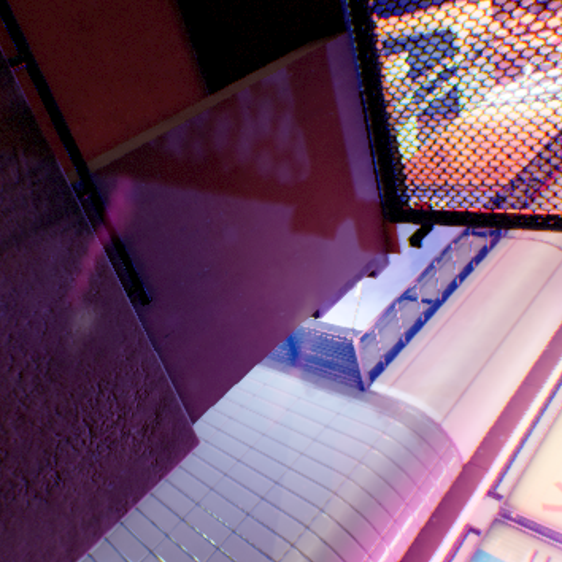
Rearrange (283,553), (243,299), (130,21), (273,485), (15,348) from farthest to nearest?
1. (273,485)
2. (283,553)
3. (130,21)
4. (243,299)
5. (15,348)

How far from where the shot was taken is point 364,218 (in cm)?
330

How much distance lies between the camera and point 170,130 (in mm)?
2168

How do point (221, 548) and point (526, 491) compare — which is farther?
point (526, 491)

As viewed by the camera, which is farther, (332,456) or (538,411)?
(538,411)

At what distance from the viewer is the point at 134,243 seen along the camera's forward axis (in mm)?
2101

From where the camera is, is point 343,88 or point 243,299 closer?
point 243,299

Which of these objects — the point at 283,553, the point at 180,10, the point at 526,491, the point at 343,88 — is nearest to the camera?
the point at 343,88

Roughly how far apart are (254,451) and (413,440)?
2125mm

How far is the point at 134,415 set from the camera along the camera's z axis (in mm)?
2063

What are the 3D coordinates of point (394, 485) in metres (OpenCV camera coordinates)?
(1.37, 2.55, 6.39)

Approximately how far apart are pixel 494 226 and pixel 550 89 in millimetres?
12596

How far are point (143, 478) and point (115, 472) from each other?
16cm

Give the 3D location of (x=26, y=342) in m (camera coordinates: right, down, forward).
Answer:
(-0.91, 0.22, 1.68)

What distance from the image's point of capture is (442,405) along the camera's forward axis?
285 inches

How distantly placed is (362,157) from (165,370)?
1.76 meters

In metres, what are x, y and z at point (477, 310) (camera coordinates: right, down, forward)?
(3.03, 0.51, 8.56)

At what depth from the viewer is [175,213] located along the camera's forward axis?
2239 millimetres

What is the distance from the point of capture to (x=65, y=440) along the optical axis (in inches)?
72.4

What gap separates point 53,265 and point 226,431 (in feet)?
20.6

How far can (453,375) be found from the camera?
759 cm

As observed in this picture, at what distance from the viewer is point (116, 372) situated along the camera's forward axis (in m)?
1.97

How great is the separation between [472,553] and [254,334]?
5998 millimetres
